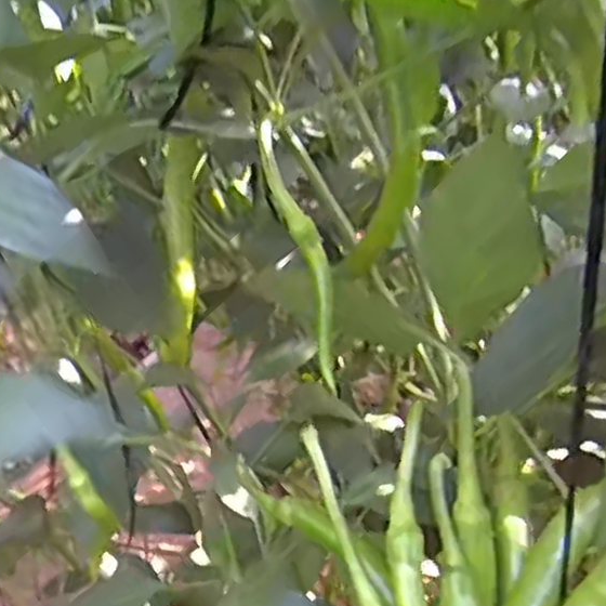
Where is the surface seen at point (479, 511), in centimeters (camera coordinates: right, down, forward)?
(5.8, 6.9, 27.5)

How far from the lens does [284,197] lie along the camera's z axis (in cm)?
29.2

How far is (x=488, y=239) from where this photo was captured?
0.29 metres

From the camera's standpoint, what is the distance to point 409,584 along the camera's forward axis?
0.874ft

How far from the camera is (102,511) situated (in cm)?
31.7

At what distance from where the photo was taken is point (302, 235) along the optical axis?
29.6 cm

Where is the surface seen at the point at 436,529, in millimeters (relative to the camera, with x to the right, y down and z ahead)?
(45, 77, 278)

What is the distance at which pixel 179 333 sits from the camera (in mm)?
441

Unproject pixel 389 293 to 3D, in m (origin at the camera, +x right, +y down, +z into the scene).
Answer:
(0.036, -0.003, 0.370)

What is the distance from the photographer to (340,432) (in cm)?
48.9

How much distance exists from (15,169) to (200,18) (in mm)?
79

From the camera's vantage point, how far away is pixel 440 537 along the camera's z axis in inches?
10.90

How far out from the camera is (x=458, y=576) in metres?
0.27
